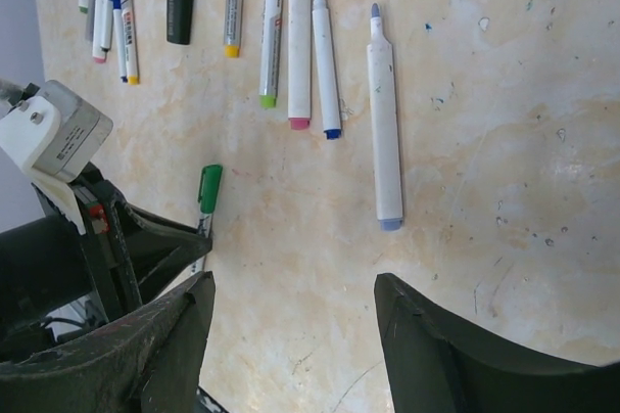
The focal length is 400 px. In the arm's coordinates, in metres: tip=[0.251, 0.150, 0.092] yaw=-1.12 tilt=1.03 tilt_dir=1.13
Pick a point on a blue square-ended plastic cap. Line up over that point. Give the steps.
Blue square-ended plastic cap: at (389, 225)
Spot straight below the gripper: (412, 245)
Offset right in the image: about -0.010 m
Offset up in the image: about 0.010 m
Image right, in the arm's axes = (cos(yaw), sin(yaw)) = (cos(-1.12), sin(-1.12)) = (0.436, -0.900)
Image up, in the arm's axes = (-sin(yaw), cos(yaw)) = (0.900, 0.436)
Move = offset right * image right + offset up * image up = -0.010 * (0.436, -0.900) + 0.010 * (0.900, 0.436) = (0.005, 0.013) m
Goal = tip + move = (0.251, 0.150) + (0.005, 0.013) = (0.256, 0.163) m
Distance to move = sqrt(0.005^2 + 0.013^2) = 0.014 m
Already lined up (within 0.02 m)? 0.014 < 0.02, so yes
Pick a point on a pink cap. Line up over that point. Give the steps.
Pink cap: at (298, 123)
Spot straight below the gripper: (412, 245)
Offset right in the image: about -0.075 m
Offset up in the image: about 0.065 m
Image right, in the arm's axes = (cos(yaw), sin(yaw)) = (cos(-1.12), sin(-1.12)) = (0.436, -0.900)
Image up, in the arm's axes = (-sin(yaw), cos(yaw)) = (0.900, 0.436)
Move = offset right * image right + offset up * image up = -0.075 * (0.436, -0.900) + 0.065 * (0.900, 0.436) = (0.026, 0.096) m
Goal = tip + move = (0.251, 0.150) + (0.026, 0.096) = (0.277, 0.246) m
Distance to move = sqrt(0.026^2 + 0.096^2) = 0.099 m
Already lined up (within 0.02 m)? 0.099 >= 0.02, so no
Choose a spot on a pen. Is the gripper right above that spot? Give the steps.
Pen: at (271, 41)
Spot straight below the gripper: (412, 245)
Offset right in the image: about -0.098 m
Offset up in the image: about 0.116 m
Image right, in the arm's axes = (cos(yaw), sin(yaw)) = (cos(-1.12), sin(-1.12)) = (0.436, -0.900)
Image up, in the arm's axes = (-sin(yaw), cos(yaw)) = (0.900, 0.436)
Move = offset right * image right + offset up * image up = -0.098 * (0.436, -0.900) + 0.116 * (0.900, 0.436) = (0.062, 0.139) m
Goal = tip + move = (0.251, 0.150) + (0.062, 0.139) = (0.313, 0.289) m
Distance to move = sqrt(0.062^2 + 0.139^2) = 0.152 m
Lined up (within 0.02 m)? 0.152 >= 0.02, so no
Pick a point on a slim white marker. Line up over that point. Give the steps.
Slim white marker: at (380, 49)
Spot straight below the gripper: (412, 245)
Offset right in the image: about -0.016 m
Offset up in the image: about 0.097 m
Image right, in the arm's axes = (cos(yaw), sin(yaw)) = (cos(-1.12), sin(-1.12)) = (0.436, -0.900)
Image up, in the arm's axes = (-sin(yaw), cos(yaw)) = (0.900, 0.436)
Move = offset right * image right + offset up * image up = -0.016 * (0.436, -0.900) + 0.097 * (0.900, 0.436) = (0.080, 0.057) m
Goal = tip + move = (0.251, 0.150) + (0.080, 0.057) = (0.331, 0.207) m
Distance to move = sqrt(0.080^2 + 0.057^2) = 0.098 m
Already lined up (within 0.02 m)? 0.098 >= 0.02, so no
